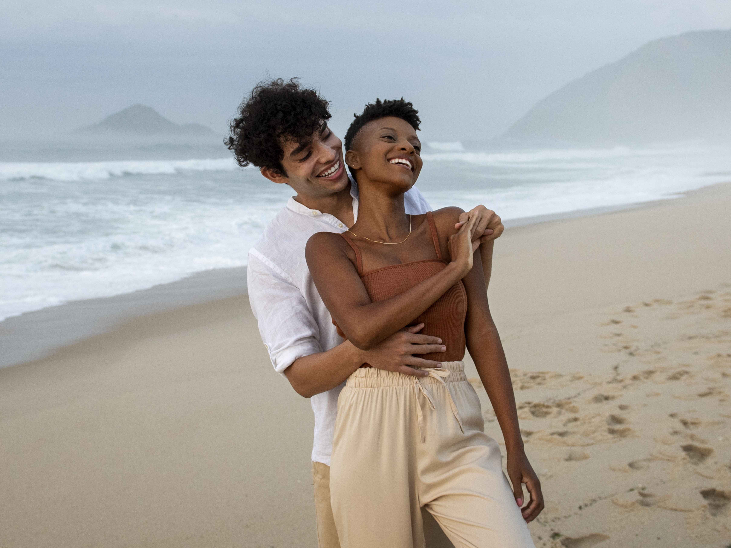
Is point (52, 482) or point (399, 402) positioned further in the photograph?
point (52, 482)

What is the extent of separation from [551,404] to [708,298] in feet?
9.63

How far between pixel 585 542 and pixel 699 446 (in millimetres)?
1008

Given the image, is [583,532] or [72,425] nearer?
[583,532]

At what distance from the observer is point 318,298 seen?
202 centimetres

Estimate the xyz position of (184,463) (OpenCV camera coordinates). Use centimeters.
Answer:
(-99, 104, 384)

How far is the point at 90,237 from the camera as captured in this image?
11075 millimetres

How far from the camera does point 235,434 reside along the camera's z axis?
13.7 feet

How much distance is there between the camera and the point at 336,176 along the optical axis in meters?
2.05

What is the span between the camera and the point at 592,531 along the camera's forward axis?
2.94 m

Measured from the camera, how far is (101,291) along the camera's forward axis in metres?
7.72

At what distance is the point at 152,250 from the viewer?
1020cm

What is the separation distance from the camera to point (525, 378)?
185 inches

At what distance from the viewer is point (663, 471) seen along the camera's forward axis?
10.8 ft

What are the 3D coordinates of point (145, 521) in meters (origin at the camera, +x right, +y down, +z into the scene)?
(-1.03, 1.16, 3.29)

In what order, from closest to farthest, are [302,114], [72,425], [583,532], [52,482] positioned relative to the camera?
[302,114] → [583,532] → [52,482] → [72,425]

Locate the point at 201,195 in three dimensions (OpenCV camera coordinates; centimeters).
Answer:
(-423, -202, 1810)

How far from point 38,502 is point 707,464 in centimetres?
330

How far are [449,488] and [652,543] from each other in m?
1.61

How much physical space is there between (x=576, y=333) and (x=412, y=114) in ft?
12.9

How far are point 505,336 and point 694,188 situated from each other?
1381cm

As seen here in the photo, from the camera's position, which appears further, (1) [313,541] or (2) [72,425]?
(2) [72,425]

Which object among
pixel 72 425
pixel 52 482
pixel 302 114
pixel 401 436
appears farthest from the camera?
pixel 72 425
